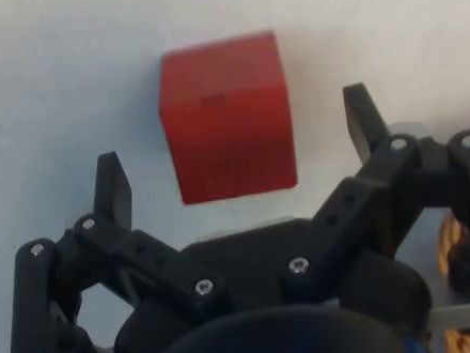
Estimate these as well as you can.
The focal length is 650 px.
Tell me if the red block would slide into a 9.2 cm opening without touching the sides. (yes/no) Yes.
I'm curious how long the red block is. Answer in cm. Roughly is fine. 7 cm.
